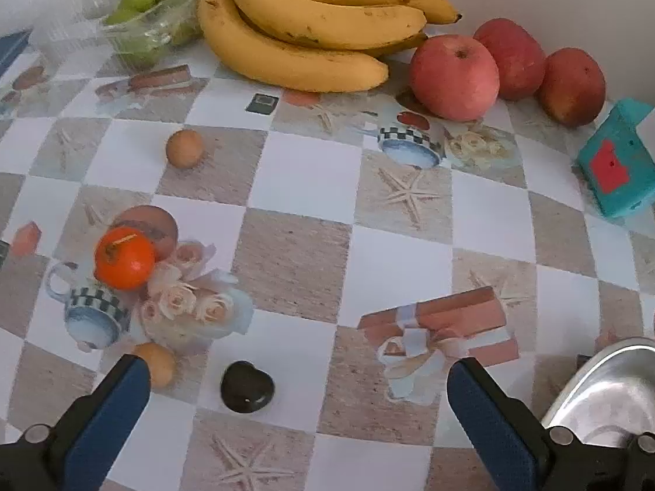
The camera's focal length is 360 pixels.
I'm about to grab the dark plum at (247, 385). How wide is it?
27 mm
